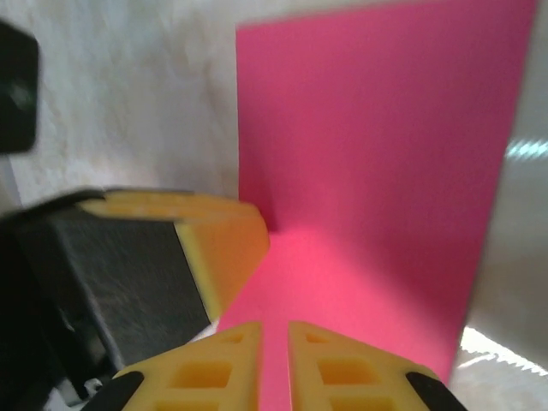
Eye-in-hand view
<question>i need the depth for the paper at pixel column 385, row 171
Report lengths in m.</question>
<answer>About 0.097 m.</answer>
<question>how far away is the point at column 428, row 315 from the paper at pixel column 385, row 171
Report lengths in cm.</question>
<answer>About 4.3 cm.</answer>
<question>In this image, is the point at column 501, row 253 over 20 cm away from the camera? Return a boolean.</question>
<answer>False</answer>
